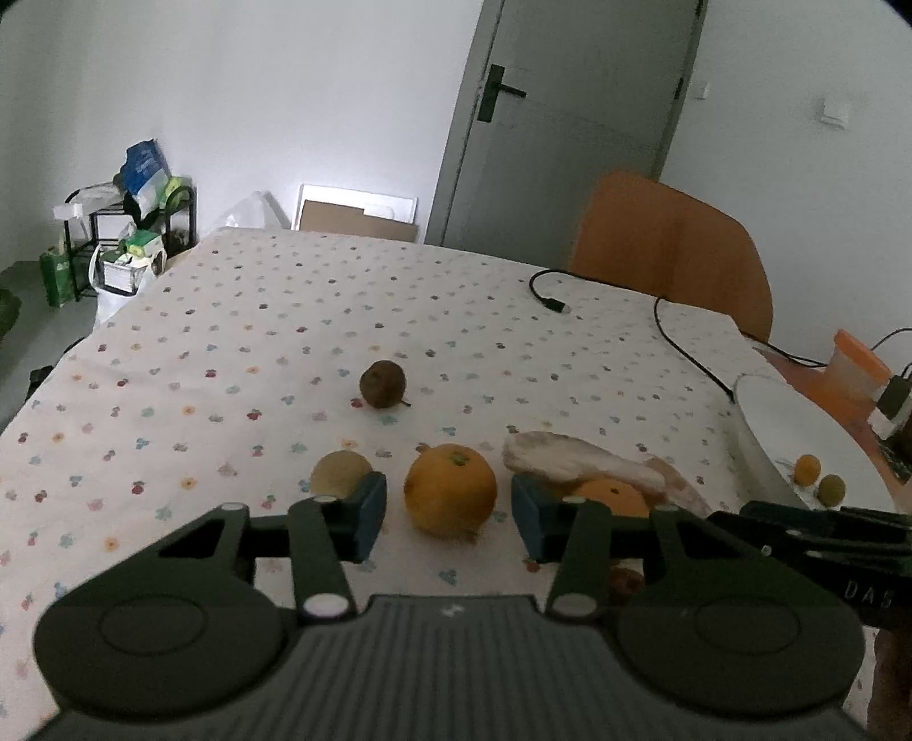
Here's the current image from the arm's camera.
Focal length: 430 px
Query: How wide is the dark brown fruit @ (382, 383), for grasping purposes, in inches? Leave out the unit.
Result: 1.0
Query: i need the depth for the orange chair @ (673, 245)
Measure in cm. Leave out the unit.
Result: 68.3
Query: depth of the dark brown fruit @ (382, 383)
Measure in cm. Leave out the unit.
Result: 22.0
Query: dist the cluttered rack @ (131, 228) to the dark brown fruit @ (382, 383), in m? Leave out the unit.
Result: 1.658
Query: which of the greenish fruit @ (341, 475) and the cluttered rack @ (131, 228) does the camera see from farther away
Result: cluttered rack
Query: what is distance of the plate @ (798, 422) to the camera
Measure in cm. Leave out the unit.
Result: 29.6
